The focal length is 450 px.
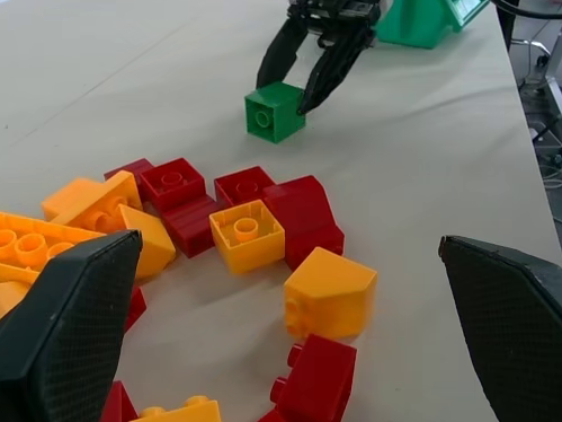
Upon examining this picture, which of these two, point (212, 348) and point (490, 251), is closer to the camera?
point (490, 251)

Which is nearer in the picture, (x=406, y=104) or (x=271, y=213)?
(x=271, y=213)

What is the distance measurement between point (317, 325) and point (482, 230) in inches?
4.83

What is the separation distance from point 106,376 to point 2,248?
0.15 metres

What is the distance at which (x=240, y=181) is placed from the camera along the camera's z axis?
26.4 cm

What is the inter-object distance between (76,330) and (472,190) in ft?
0.88

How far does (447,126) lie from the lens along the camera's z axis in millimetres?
350

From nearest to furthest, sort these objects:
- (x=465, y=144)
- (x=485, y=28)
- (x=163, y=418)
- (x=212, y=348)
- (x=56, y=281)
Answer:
(x=56, y=281)
(x=163, y=418)
(x=212, y=348)
(x=465, y=144)
(x=485, y=28)

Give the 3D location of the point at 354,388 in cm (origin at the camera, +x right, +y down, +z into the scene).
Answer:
(2.9, 7.0, 17.4)

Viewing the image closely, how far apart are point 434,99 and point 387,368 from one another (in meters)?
0.28

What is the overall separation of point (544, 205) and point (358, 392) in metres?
0.17

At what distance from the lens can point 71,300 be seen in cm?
6.5

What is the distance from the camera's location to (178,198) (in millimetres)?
258

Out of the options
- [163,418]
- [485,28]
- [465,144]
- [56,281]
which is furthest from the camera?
[485,28]

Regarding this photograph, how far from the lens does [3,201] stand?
0.29 meters

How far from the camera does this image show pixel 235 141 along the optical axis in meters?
0.34

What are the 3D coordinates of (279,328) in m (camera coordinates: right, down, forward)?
(-0.001, 0.053, 0.199)

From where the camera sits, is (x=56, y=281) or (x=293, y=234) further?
(x=293, y=234)

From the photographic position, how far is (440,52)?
1.550 feet

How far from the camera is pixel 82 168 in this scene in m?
0.32

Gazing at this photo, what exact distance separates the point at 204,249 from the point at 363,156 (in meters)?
0.14

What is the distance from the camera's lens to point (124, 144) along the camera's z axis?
1.143 ft

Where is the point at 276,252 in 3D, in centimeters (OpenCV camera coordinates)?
(-0.2, 2.1, 22.5)
